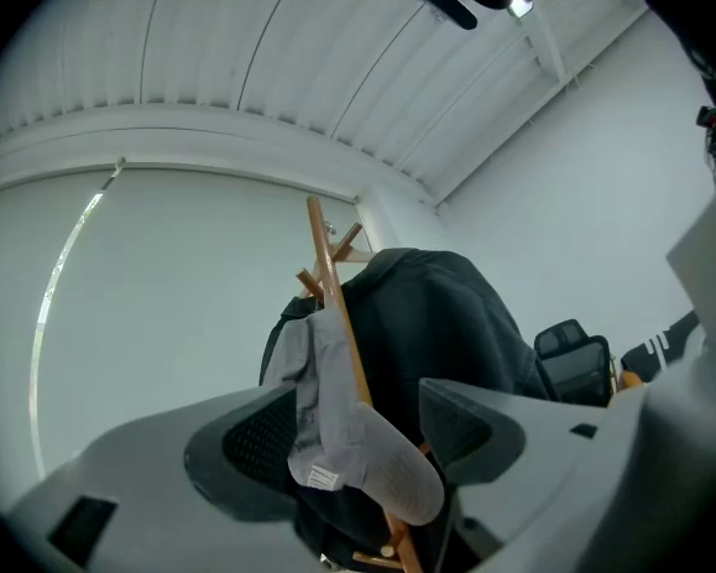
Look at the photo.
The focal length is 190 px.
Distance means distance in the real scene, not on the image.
<question>How much is the distance from the spot at (471, 206) to the spot at (198, 206)?</question>
<answer>Around 91.2 inches</answer>
<question>Could you estimate how far the spot at (406, 177) is from the camera?</question>
<answer>Around 67.4 inches</answer>
<question>is the spot at (359, 308) closer than 6.4 inches to the camera
(Y/N)</question>
<answer>N</answer>
